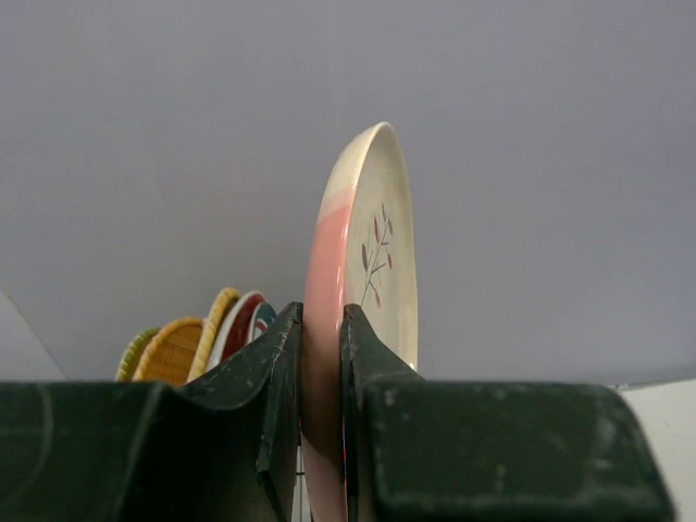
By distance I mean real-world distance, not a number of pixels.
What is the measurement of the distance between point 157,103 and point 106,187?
10.4 centimetres

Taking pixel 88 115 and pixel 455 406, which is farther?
pixel 88 115

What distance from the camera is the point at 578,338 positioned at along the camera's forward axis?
26.68 inches

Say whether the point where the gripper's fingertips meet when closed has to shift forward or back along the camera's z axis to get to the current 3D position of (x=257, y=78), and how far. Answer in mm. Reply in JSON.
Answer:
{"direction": "forward", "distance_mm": 236}

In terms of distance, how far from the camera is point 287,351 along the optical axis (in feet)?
0.326

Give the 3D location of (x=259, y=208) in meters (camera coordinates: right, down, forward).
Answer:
(-0.087, -0.062, 0.463)

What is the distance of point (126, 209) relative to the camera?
17.34 inches

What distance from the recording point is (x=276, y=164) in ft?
1.430

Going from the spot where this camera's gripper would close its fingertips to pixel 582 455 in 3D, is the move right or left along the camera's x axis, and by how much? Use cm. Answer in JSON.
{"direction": "right", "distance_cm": 2.3}

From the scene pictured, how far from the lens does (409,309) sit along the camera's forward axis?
287mm

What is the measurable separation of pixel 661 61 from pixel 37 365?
74.5cm

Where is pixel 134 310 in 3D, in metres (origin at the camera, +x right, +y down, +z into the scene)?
(-0.251, 0.055, 0.518)

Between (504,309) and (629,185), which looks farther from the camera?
(504,309)

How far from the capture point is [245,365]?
0.294 ft

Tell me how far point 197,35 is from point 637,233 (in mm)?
567

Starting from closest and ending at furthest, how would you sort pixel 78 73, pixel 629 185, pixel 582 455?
pixel 582 455, pixel 78 73, pixel 629 185

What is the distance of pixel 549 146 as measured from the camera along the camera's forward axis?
45.8 cm

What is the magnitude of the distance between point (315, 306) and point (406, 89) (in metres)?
0.343

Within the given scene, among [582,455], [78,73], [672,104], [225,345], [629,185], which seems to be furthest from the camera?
[629,185]

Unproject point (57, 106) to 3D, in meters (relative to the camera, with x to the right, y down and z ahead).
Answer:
(-0.251, -0.141, 0.374)

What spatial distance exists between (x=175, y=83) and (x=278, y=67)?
0.093 meters

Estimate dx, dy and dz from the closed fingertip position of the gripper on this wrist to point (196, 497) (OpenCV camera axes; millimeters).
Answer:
(-11, 9, -102)

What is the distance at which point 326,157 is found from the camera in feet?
1.440

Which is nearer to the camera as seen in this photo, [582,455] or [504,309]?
[582,455]

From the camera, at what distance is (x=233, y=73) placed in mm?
379

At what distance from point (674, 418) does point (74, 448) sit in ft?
2.978

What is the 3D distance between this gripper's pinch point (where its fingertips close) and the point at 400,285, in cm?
13.2
